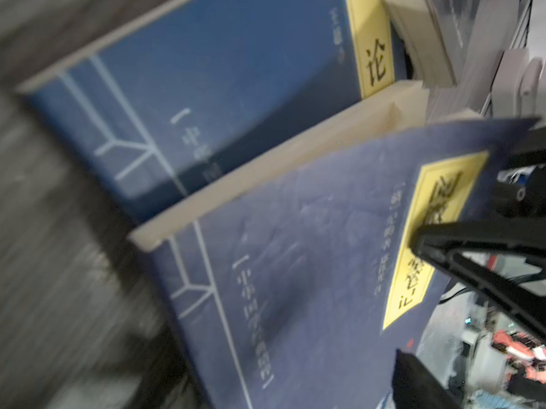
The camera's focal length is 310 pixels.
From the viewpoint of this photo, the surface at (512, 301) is 114 mm away.
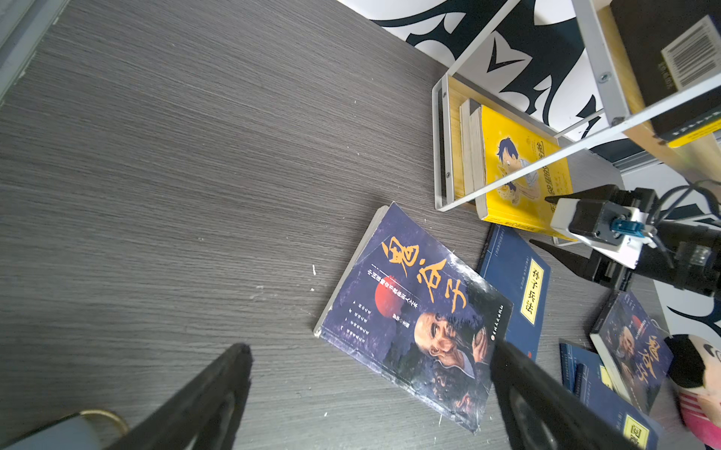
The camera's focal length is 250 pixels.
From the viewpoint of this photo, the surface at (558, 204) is 253 mm away.
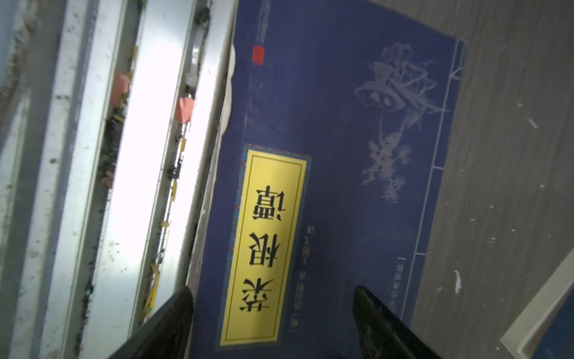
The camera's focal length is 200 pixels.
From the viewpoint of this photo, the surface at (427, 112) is 116 mm away.
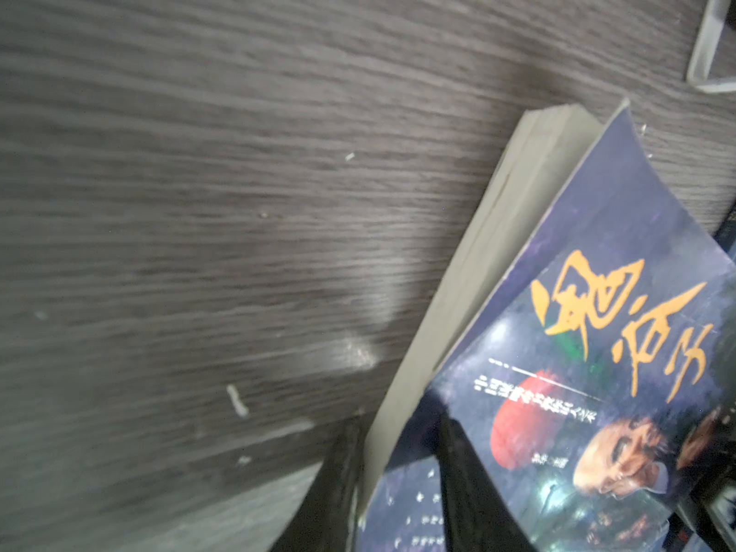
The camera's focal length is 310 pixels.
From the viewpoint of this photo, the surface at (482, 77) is 74 mm away.
